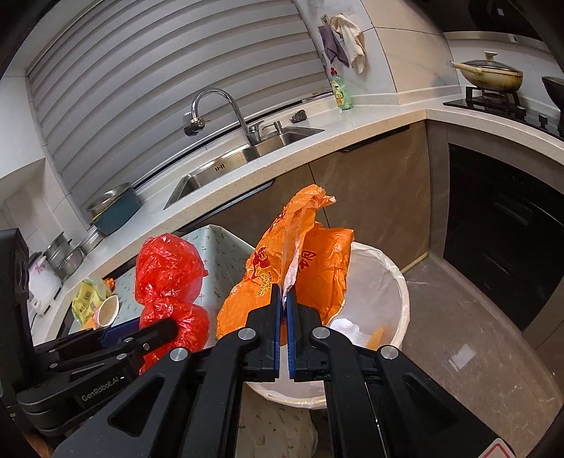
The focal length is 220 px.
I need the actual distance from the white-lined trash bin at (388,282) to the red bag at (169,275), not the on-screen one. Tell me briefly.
About 27 cm, straight-line.

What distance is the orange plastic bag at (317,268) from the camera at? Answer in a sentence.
The orange plastic bag at (317,268) sits about 14 cm away.

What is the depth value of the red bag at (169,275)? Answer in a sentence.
I'd estimate 17 cm.

